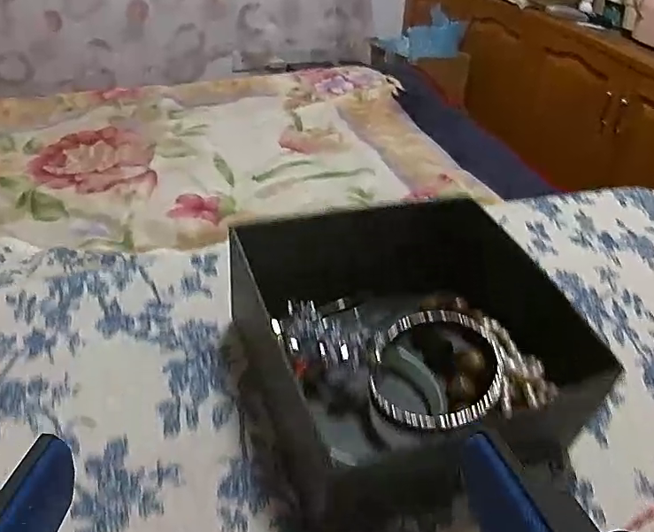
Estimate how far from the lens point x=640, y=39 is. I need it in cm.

The camera sees point x=640, y=39 at a depth of 141.0 cm.

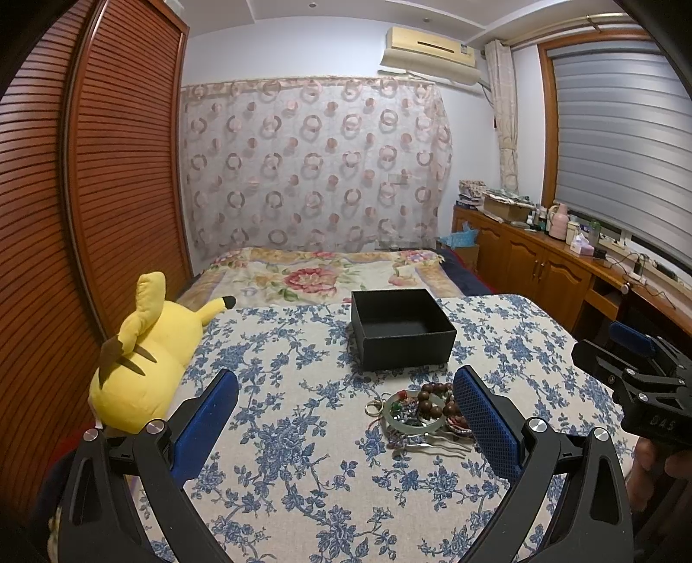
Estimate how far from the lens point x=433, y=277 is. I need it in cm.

The camera sees point x=433, y=277 at a depth of 131.4 cm.

